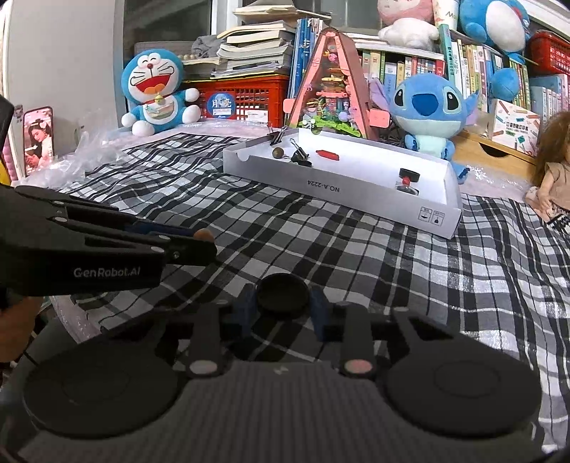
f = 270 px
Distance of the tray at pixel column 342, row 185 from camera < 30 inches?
Yep.
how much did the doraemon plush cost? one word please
unknown
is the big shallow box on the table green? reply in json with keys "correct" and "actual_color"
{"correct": false, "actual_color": "white"}
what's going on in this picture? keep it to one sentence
black robot grippers are over a table with a checked cloth, with a round black object up close and a white box, plush toys and lots of books behind it.
